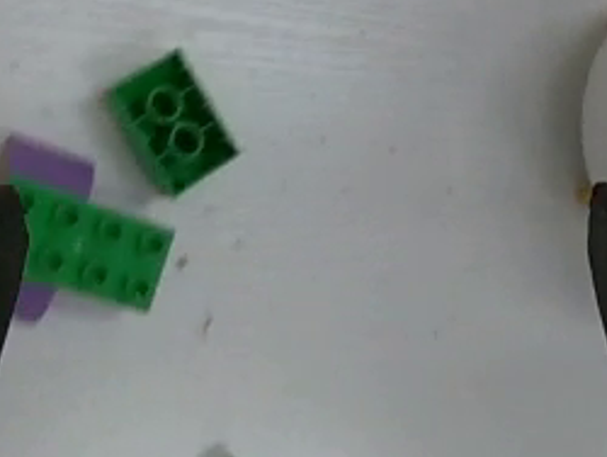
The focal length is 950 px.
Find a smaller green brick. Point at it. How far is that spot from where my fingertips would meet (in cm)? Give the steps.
Where the fingertips would meet: pixel (299, 204), depth ≈ 14.9 cm
Smaller green brick: pixel (95, 251), depth ≈ 33.2 cm
Ahead = object depth − fingertip depth = 33.2 − 14.9 = 18.3 cm
Right of the fingertips ≈ -7.8 cm
Down from the fingertips ≈ 3.6 cm
Total distance = √(ahead² + right² + down²) = √(18.3² + (-7.8)² + 3.6²) = 20.2 cm
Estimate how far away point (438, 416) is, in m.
0.42
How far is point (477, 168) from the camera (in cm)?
44.4
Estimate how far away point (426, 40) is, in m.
0.44
